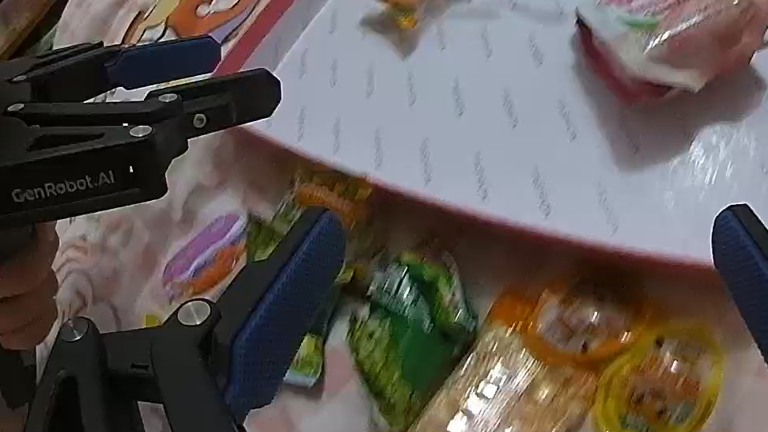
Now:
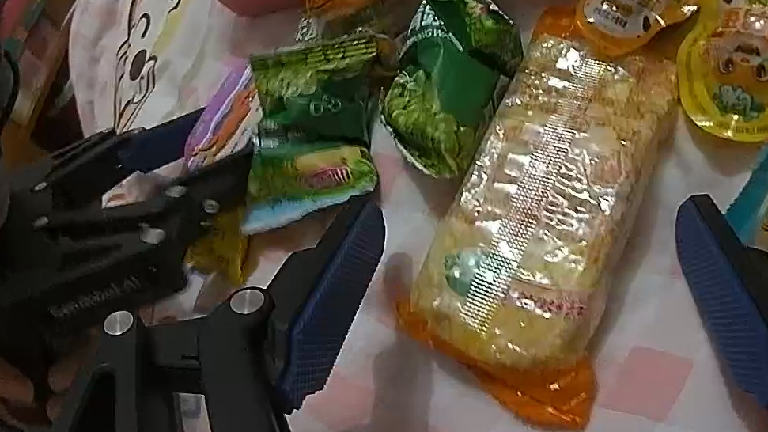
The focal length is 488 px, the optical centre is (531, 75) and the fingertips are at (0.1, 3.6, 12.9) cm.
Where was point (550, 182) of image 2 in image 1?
out of view
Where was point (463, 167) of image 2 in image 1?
[409, 422]
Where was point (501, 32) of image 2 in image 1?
[462, 324]
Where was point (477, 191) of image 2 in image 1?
out of view
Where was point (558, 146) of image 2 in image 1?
[486, 428]
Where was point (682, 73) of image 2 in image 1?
[601, 390]
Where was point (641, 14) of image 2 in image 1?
[582, 338]
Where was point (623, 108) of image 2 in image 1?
[543, 411]
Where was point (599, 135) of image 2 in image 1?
[519, 429]
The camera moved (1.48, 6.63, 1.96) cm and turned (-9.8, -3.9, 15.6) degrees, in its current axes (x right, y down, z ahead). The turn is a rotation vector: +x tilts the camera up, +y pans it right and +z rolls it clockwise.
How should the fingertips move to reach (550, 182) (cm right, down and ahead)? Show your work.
Same point in image 1: out of view, so can't triangulate
Estimated depth ≈ 10.8 cm
Right of the camera = (x - centre x) × depth / focal length = (550 - 531) × 10.8 / 488 = 0.4 cm
Down from the camera = (y - centre y) × depth / focal length = (182 - 75) × 10.8 / 488 = 2.4 cm
Offset = (right, down, depth) - fingertips = (0.4, 2.4, 10.8) - (0.1, 3.6, 12.9) = (0.3, -1.2, -2.1) cm
Between the fingers? maybe
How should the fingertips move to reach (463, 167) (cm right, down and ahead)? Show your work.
Same point in image 1: (409, 422)
Lens distortion: too large to triangulate
Estimated depth ≈ 11.7 cm
Right of the camera = (x - centre x) × depth / focal length = (463 - 531) × 11.7 / 488 = -1.6 cm
Down from the camera = (y - centre y) × depth / focal length = (167 - 75) × 11.7 / 488 = 2.2 cm
Offset = (right, down, depth) - fingertips = (-1.6, 2.2, 11.7) - (0.1, 3.6, 12.9) = (-1.7, -1.4, -1.2) cm
Between the fingers? maybe
